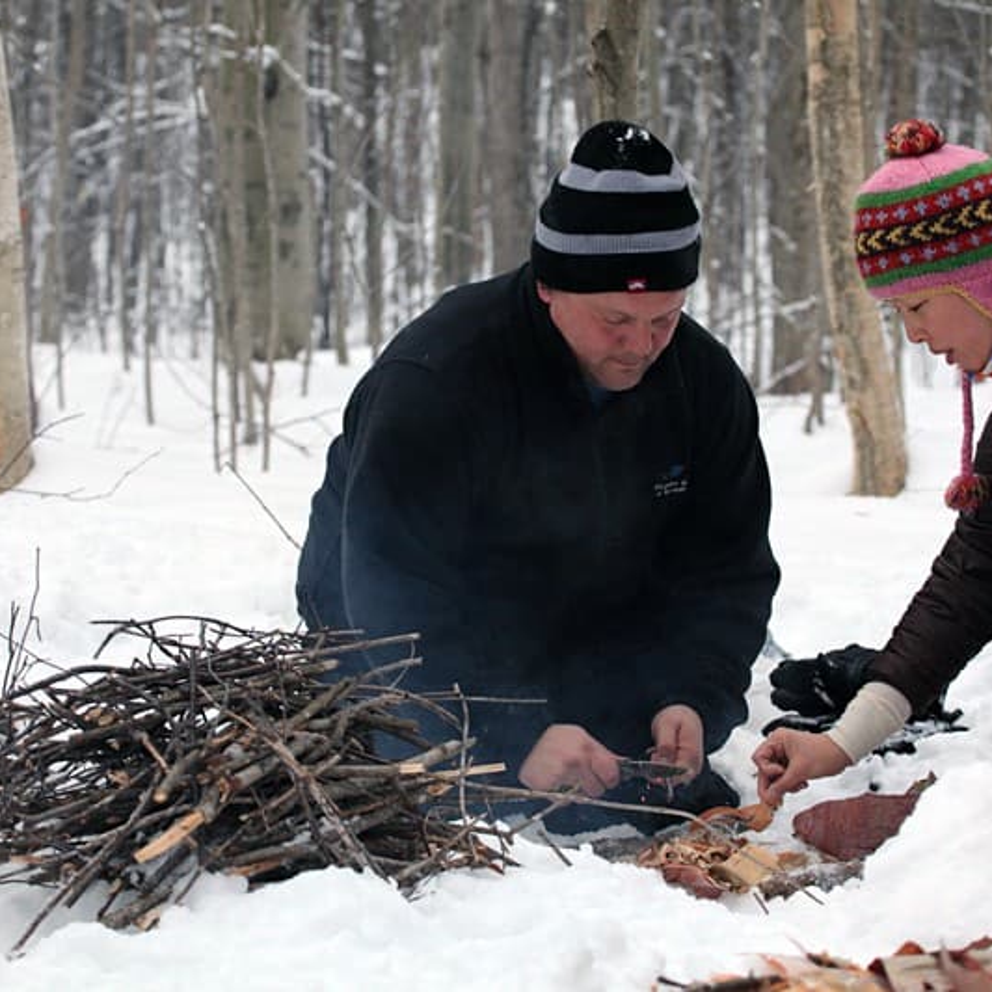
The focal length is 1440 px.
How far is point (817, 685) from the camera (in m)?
3.635
